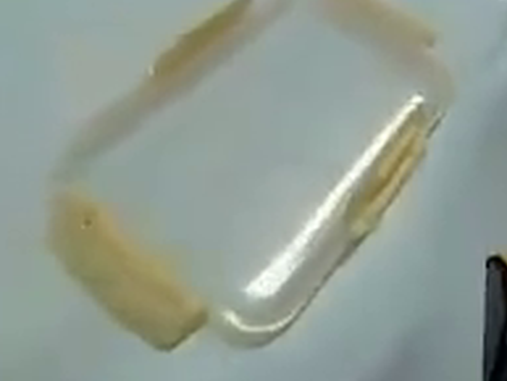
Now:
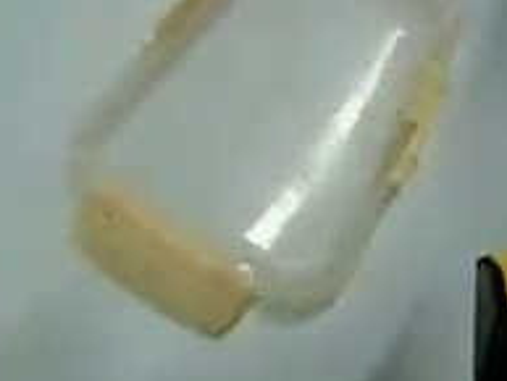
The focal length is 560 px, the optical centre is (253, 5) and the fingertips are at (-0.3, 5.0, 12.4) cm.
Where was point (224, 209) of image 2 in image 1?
[198, 237]
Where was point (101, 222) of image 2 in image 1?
[80, 228]
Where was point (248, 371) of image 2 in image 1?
out of view
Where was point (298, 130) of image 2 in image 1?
[280, 175]
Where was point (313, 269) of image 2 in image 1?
[268, 301]
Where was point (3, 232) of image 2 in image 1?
out of view
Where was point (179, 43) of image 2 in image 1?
[177, 81]
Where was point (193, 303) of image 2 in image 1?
[149, 314]
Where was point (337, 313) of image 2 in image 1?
[287, 345]
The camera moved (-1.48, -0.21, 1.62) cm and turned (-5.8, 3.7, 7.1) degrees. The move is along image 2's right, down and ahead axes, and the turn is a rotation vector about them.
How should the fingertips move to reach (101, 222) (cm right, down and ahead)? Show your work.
In image 1: (80, 228)
Lens distortion: too large to triangulate
Estimated depth ≈ 17.4 cm
Right of the camera ≈ -5.2 cm
Down from the camera ≈ 7.3 cm
From the fingertips = (right, down, depth) - fingertips = (-5.2, 7.3, 17.4) - (-0.3, 5.0, 12.4) = (-4.9, 2.3, 5.0) cm
Between the fingers? no
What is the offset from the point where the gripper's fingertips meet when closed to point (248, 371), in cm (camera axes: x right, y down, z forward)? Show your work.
In image 1: out of view, so can't triangulate
Estimated depth ≈ 14.5 cm
Right of the camera ≈ -0.2 cm
Down from the camera ≈ 11.3 cm
From the fingertips = (right, down, depth) - fingertips = (-0.2, 11.3, 14.5) - (-0.3, 5.0, 12.4) = (0.1, 6.3, 2.1) cm
Between the fingers? no
